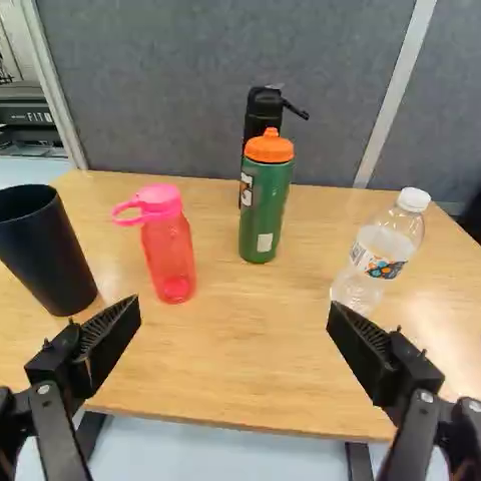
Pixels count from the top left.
If the length of the white cap @ (412, 199) is found by multiplying the length of the orange lid @ (270, 147) by some factor, would a factor bigger than 1 be wrong?
yes
After turning the image 90 degrees clockwise, is the orange lid @ (270, 147) below or above the looped lid @ (158, 200)?
below
If a line-scan sensor read this frame column by column starting from the right edge, which would it capture first, the looped lid @ (158, 200) or the black cup?
the looped lid
Which way in the image would the pink plastic bottle @ (165, 230) need to slide to cover the white cap @ (412, 199), left or right?
right
Which half of the photo, right or left, would you crop off to get rid of the white cap @ (412, 199)?
right
From one position equally far from both, which of the white cap @ (412, 199) or the orange lid @ (270, 147) would still fit entirely in the frame at a tighter zoom?
the white cap
